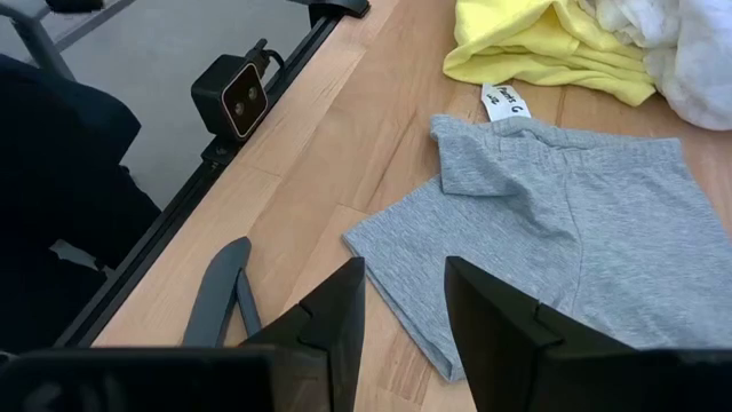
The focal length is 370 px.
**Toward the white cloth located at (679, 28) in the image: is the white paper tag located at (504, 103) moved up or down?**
up

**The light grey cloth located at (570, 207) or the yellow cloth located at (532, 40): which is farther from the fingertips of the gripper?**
the yellow cloth

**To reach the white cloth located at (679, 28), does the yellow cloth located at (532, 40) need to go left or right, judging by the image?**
right

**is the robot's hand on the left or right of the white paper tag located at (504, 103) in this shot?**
left

